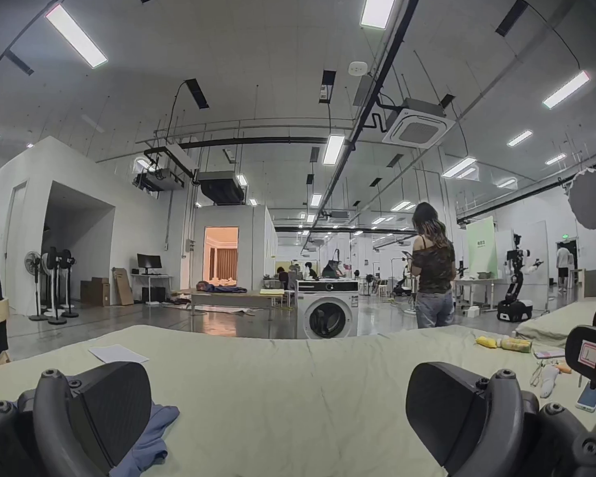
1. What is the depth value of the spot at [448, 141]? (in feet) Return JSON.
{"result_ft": 21.6}
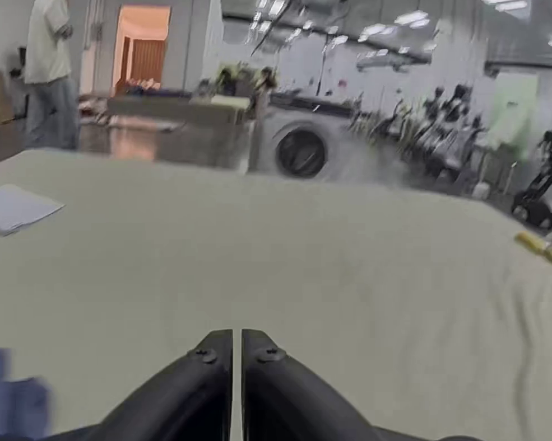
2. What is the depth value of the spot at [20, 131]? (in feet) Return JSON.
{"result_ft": 11.9}
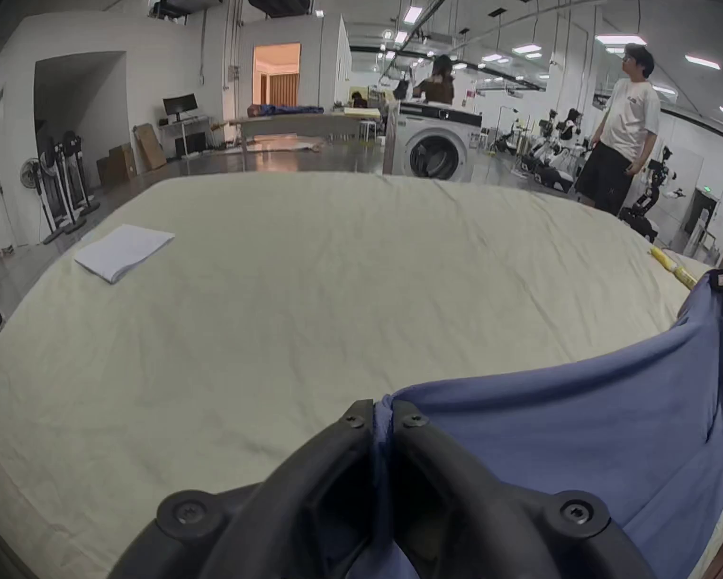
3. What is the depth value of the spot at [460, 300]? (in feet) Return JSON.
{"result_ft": 1.1}
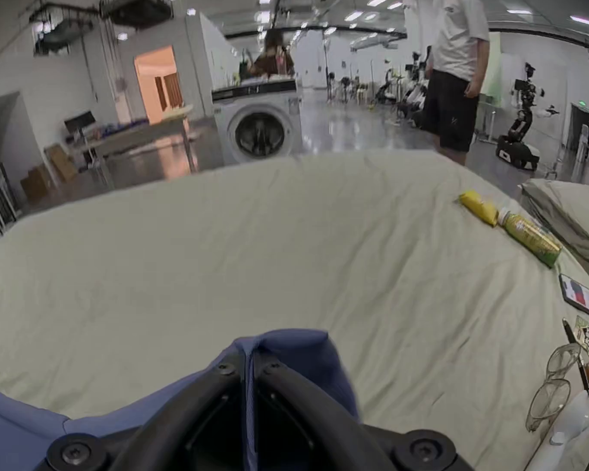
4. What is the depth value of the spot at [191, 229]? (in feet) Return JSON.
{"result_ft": 1.6}
